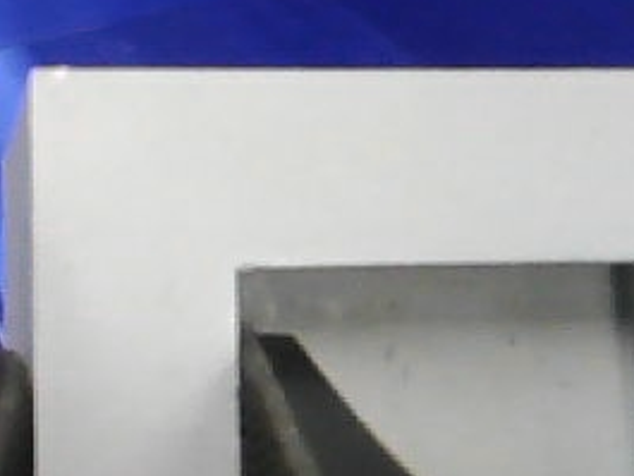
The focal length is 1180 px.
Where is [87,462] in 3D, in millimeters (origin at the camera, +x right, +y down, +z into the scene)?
(-21, 21, 108)

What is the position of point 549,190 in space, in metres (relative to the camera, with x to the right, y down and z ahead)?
(0.023, -0.005, 0.126)

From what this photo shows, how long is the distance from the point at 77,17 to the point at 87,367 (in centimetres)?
52.5

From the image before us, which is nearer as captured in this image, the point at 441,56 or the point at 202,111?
the point at 202,111

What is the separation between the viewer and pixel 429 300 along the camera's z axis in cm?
13.4

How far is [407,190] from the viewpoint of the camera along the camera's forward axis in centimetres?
12.1

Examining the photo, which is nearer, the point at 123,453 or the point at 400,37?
the point at 123,453

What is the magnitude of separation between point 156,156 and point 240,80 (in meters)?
0.012

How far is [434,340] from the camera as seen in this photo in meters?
0.134

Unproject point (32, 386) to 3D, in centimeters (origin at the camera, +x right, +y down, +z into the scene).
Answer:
(-2.7, 1.4, 11.1)

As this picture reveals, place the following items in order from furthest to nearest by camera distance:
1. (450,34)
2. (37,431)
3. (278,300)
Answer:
(450,34)
(278,300)
(37,431)

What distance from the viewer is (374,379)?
13.2cm

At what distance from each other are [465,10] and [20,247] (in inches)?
19.86

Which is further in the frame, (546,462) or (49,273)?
(546,462)

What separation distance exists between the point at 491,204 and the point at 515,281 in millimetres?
16

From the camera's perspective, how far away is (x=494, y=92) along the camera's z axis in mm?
125

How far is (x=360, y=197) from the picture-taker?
119 mm

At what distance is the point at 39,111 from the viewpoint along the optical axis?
0.108 meters

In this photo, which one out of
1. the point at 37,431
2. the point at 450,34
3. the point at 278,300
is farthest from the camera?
the point at 450,34

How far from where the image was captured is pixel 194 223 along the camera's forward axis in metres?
0.113

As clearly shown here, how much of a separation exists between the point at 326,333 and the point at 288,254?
1.7cm

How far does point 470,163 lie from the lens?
0.124 meters

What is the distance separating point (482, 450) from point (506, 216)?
27 millimetres
